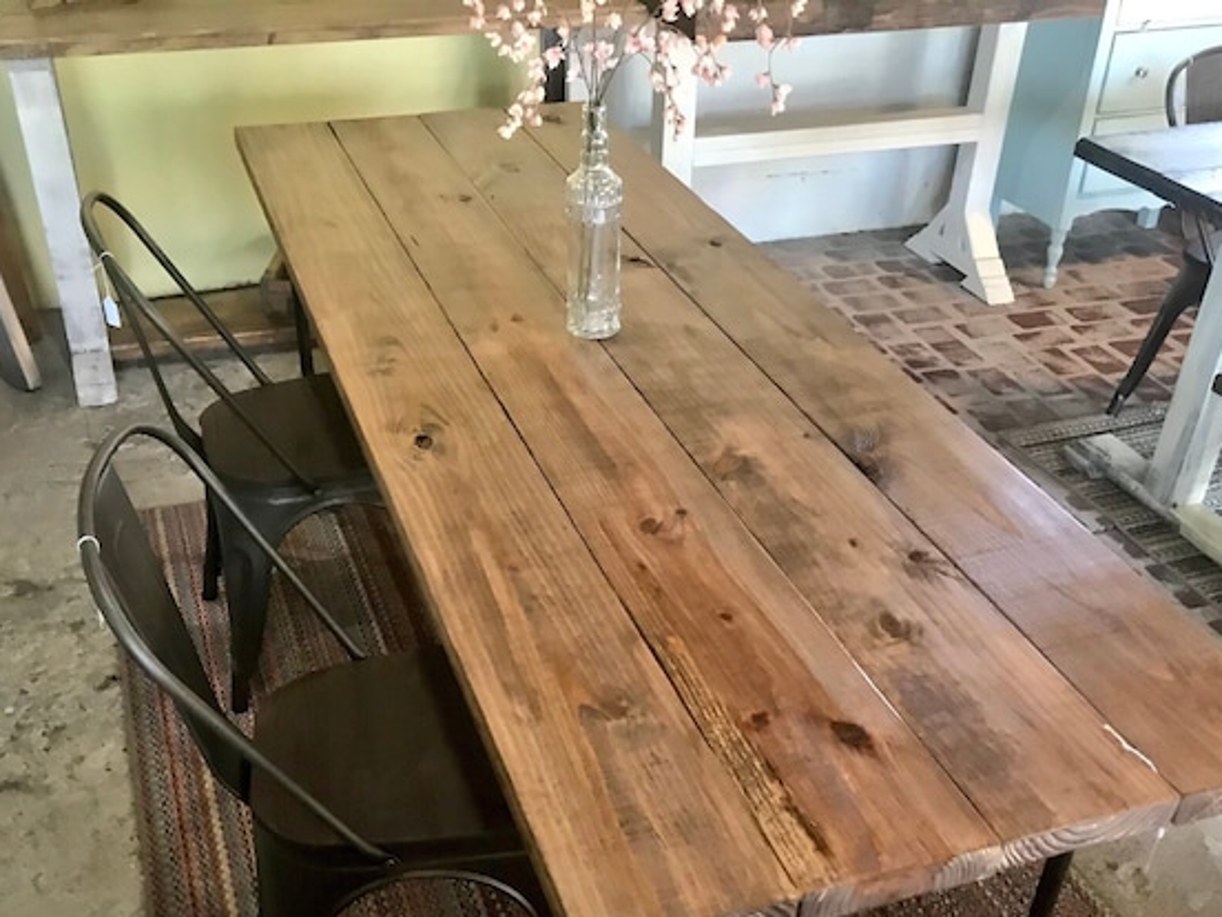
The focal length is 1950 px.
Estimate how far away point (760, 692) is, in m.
2.524
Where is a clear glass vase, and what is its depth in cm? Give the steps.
Position in the image: (594, 235)
Endpoints: (594, 105), (594, 339)
Apparent size = 339 - 105 = 234 px
True size ≈ 39.0 cm
Depth = focal length × true size / apparent size = 1950 × 39.0 / 234 = 325.0 cm
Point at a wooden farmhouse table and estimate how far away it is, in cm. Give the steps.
Position in the image: (733, 577)
Endpoints: (237, 134), (1061, 878)
Apparent size = √((1061 - 237)² + (878 - 134)²) = 1110 px
True size ≈ 153.8 cm
Depth = focal length × true size / apparent size = 1950 × 153.8 / 1110 = 270.2 cm
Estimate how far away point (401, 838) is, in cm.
276.7
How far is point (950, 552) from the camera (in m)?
2.767
